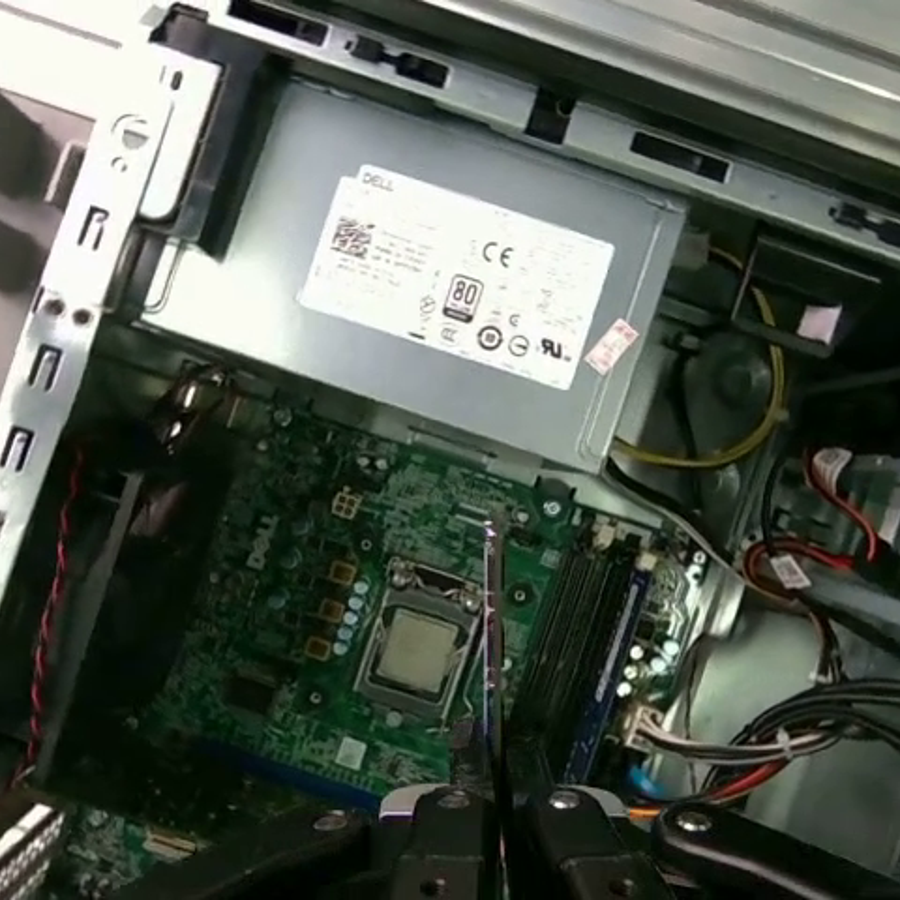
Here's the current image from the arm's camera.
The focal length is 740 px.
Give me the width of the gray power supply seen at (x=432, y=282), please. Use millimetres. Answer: 79 mm
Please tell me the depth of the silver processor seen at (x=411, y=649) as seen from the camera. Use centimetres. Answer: 34 cm
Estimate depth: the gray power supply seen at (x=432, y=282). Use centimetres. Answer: 20 cm
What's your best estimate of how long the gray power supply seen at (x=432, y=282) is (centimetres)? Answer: 11 cm
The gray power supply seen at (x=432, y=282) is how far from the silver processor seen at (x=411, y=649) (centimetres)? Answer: 19 cm
